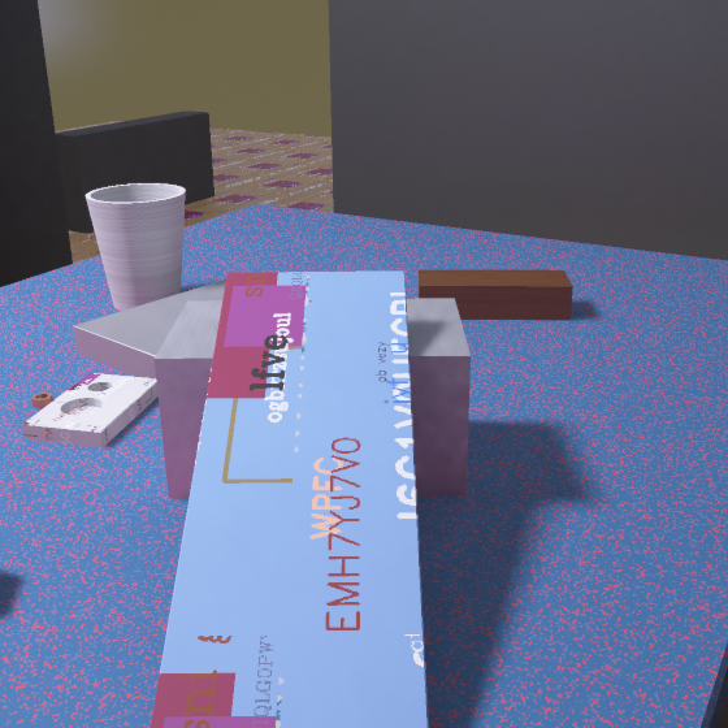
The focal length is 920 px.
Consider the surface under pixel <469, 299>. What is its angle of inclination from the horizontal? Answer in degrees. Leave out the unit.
90
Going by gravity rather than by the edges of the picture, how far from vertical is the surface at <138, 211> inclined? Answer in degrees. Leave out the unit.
7
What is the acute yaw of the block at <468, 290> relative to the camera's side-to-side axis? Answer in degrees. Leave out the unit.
3
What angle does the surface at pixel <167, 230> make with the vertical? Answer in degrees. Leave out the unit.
7
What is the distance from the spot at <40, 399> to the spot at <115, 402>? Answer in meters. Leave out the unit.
0.044
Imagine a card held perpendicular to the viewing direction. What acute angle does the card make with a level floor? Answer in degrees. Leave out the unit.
68
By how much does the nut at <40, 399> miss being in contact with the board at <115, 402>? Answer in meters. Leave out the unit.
0.008
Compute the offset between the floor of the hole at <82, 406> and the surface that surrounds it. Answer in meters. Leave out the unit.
0.005
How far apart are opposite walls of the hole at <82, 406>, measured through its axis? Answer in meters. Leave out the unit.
0.021
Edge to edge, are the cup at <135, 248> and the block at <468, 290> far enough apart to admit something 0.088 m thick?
Yes.
